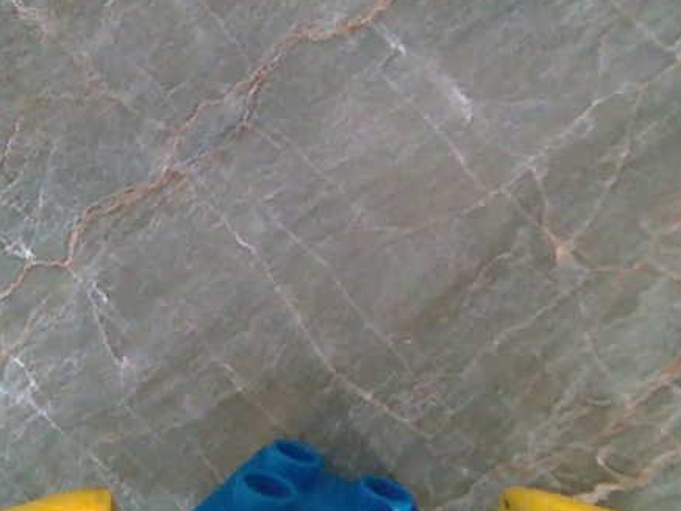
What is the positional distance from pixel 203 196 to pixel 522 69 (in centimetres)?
6.0

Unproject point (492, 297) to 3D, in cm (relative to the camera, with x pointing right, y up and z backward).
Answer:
(2.5, -0.7, -10.4)

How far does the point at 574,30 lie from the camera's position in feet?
0.336

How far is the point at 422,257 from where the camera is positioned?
106 mm

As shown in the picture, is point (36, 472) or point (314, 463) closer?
point (314, 463)

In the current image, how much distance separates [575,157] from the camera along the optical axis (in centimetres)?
10.2

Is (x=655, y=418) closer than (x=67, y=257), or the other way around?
(x=655, y=418)

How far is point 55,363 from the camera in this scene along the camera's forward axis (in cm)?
12.0

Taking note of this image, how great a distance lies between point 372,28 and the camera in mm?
109

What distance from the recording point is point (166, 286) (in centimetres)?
11.5

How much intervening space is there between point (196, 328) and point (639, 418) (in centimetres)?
7.8

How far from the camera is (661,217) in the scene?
99 millimetres

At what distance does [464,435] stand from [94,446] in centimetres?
7.2

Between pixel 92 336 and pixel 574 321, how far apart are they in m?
0.089

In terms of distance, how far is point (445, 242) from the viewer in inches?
4.15

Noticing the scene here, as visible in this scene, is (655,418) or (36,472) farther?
(36,472)

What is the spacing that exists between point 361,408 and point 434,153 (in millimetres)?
46

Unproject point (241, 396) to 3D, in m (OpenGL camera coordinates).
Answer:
(-0.019, -0.026, -0.112)

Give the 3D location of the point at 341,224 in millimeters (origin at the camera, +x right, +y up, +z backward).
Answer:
(0, 5, -109)

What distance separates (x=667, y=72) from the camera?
0.326 ft
